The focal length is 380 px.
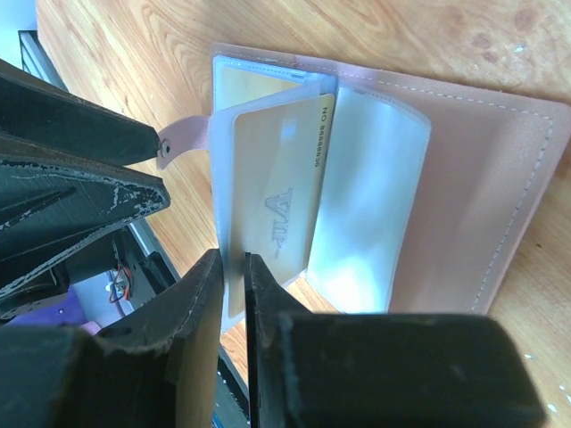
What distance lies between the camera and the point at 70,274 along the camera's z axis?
1.166 ft

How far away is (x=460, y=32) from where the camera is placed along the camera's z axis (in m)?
0.120

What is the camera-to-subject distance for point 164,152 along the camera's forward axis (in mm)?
204

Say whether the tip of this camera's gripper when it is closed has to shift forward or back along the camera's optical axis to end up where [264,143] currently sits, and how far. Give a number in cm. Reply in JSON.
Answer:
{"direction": "back", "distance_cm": 1.8}

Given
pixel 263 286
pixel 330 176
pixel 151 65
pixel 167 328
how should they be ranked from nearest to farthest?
pixel 167 328 → pixel 263 286 → pixel 330 176 → pixel 151 65

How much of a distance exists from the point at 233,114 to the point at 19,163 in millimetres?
67

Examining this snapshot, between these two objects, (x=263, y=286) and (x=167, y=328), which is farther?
(x=263, y=286)

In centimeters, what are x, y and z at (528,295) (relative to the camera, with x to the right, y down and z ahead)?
(7.7, 2.6, 13.0)

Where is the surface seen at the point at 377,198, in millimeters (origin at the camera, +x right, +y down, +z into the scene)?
(35, -6, 152)

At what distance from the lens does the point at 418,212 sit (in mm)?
148

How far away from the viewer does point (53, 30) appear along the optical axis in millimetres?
379

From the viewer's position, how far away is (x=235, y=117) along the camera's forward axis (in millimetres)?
117

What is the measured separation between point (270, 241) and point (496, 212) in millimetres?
80

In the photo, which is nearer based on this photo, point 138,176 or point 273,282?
point 273,282

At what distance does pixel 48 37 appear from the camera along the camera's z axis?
394 mm

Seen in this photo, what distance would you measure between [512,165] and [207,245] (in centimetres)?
20.1

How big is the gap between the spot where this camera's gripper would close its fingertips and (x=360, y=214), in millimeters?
55

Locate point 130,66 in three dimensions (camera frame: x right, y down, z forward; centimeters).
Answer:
(-11.7, -11.2, 27.8)

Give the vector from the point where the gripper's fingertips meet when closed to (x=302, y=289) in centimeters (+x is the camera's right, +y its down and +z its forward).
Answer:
(2.9, 2.4, 6.2)

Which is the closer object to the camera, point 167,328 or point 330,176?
point 167,328

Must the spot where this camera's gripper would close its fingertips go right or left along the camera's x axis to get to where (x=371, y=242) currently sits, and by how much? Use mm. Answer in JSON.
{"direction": "right", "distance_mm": 56}

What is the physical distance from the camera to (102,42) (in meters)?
0.301

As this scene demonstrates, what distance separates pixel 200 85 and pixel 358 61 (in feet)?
0.360

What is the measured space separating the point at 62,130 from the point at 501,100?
0.530ft

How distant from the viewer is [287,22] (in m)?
0.163

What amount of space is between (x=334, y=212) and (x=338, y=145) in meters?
0.030

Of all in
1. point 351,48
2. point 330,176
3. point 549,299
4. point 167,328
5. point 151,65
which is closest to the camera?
point 167,328
